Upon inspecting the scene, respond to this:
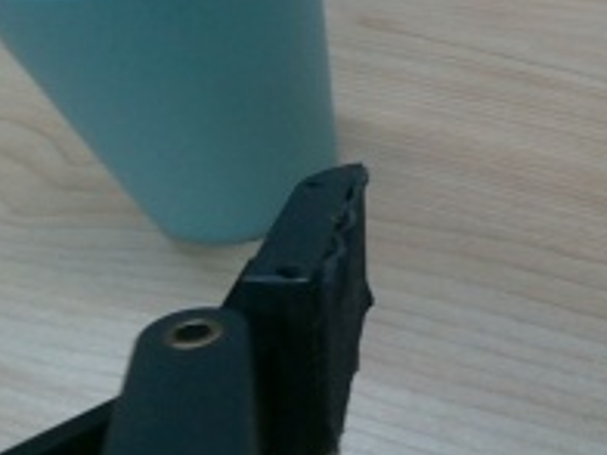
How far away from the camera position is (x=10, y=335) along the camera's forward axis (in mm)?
225

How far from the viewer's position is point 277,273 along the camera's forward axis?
0.252 ft

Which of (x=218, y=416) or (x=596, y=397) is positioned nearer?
(x=218, y=416)

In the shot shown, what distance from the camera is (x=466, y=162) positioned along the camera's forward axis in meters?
0.227

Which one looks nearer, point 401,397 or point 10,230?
point 401,397

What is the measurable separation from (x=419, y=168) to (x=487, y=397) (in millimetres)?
85

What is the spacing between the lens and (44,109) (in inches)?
11.42

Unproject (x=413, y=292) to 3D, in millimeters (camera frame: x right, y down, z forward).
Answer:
(33, 19, 201)

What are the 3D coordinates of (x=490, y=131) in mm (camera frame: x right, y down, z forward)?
(67, -34, 234)

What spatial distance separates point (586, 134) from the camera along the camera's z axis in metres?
0.223

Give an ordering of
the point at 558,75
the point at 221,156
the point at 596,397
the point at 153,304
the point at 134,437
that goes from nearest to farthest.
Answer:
the point at 134,437 → the point at 596,397 → the point at 221,156 → the point at 153,304 → the point at 558,75

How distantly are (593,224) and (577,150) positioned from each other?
0.032 m

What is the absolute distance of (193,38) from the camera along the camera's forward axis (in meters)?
0.158

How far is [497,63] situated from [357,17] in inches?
2.73

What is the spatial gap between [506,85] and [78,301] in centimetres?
16.4

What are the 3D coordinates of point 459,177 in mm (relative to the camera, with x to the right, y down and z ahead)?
(53, -17, 224)

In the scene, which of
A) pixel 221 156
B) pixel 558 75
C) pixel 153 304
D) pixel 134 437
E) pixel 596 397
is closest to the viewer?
pixel 134 437

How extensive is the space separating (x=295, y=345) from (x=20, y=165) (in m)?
0.223

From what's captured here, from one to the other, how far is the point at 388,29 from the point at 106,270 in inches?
5.73

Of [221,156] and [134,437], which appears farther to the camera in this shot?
[221,156]

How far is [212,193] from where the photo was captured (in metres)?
0.205

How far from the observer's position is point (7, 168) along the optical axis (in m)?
0.272

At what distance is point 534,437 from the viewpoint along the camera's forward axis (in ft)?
0.550
